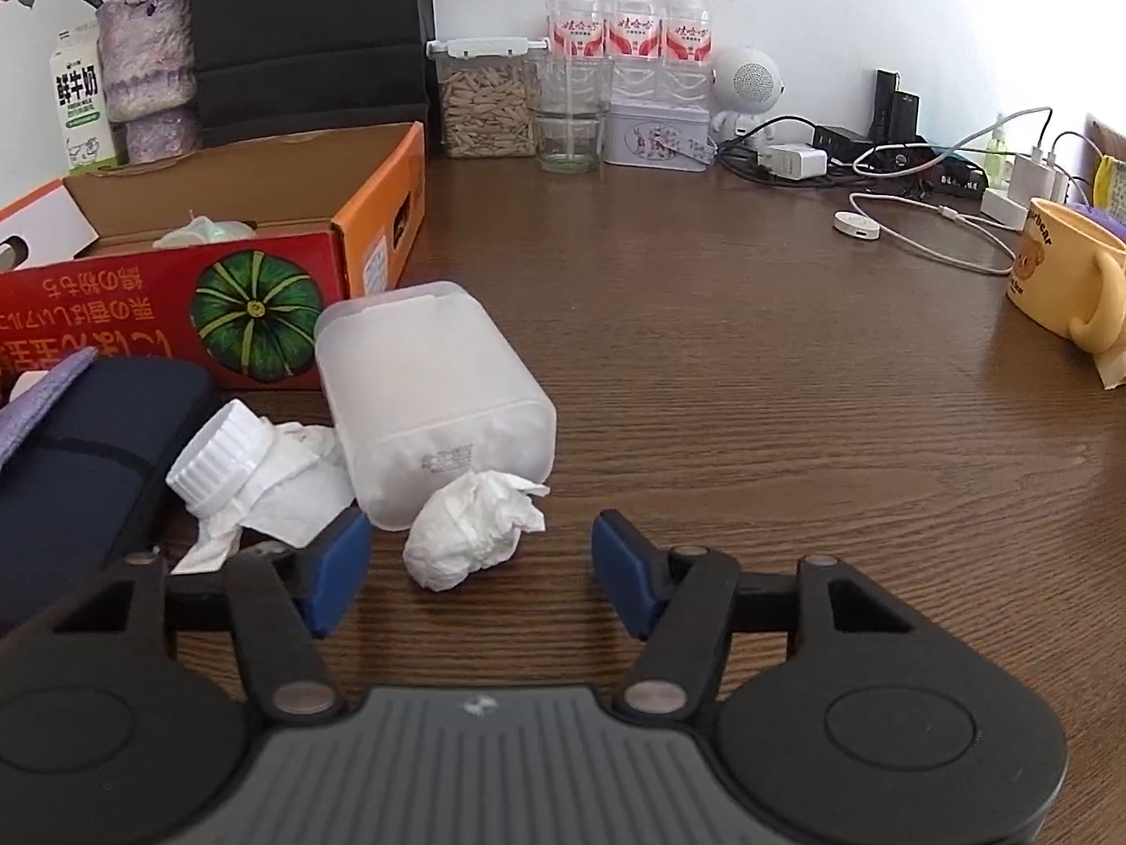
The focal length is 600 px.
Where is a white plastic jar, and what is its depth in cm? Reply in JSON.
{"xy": [433, 393], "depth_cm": 18.1}
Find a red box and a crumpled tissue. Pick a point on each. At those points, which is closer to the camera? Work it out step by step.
Red box: pixel (118, 314), depth ≈ 22.9 cm
Crumpled tissue: pixel (470, 526), depth ≈ 15.9 cm
Depths: 15.9 < 22.9
Closer: crumpled tissue
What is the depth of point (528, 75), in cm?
53.8
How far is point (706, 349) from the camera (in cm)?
27.0
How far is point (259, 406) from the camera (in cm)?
24.2
